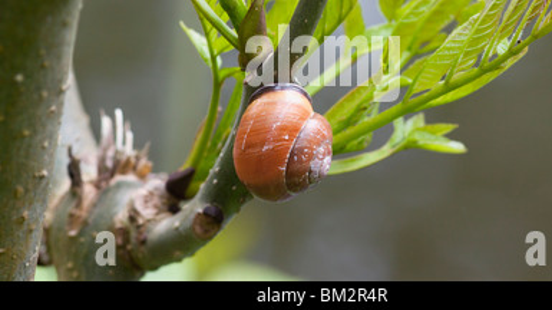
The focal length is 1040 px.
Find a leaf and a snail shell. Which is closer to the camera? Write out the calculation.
Leaf: at (403, 142), depth ≈ 21.4 cm
Snail shell: at (281, 142), depth ≈ 17.9 cm
Comparison: 17.9 < 21.4
Closer to the camera: snail shell
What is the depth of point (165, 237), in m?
0.215
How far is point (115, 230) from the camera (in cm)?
22.9
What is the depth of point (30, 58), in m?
0.146
